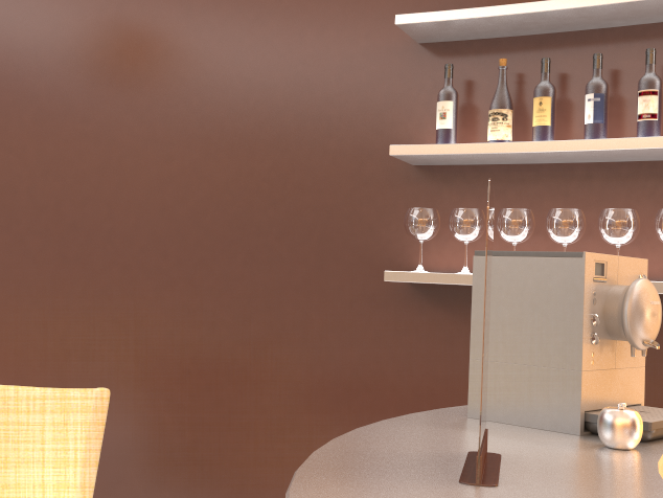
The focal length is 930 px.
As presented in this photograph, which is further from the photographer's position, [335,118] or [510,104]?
[335,118]

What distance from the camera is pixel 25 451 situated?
2887 millimetres

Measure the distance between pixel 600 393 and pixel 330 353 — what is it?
5.58 feet

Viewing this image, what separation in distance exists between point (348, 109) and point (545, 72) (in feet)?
2.48

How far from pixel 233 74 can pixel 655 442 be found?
235 centimetres

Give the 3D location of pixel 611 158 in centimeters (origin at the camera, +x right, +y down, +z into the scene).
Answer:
(89, -29, 297)

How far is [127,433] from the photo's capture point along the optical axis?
3.62m

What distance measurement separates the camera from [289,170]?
138 inches

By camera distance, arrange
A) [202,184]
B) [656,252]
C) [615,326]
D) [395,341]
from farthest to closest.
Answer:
[202,184], [395,341], [656,252], [615,326]

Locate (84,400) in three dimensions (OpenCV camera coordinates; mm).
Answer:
(-749, 457, 2796)

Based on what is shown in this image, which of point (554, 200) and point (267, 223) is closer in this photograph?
point (554, 200)

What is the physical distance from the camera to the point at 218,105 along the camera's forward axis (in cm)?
360

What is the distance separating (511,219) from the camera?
300 cm

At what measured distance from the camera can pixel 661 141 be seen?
2.72 m

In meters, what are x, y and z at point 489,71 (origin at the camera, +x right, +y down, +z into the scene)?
(0.55, -0.62, 3.25)

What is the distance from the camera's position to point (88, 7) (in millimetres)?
3736

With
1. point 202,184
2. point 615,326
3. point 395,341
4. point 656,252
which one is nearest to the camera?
point 615,326

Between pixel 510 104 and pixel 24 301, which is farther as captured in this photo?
pixel 24 301

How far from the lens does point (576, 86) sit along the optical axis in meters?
3.11

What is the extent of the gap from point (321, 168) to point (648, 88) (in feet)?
3.92

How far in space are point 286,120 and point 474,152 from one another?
0.84m

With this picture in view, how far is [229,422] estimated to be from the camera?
3.52 meters

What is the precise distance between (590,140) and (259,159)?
1.28 m
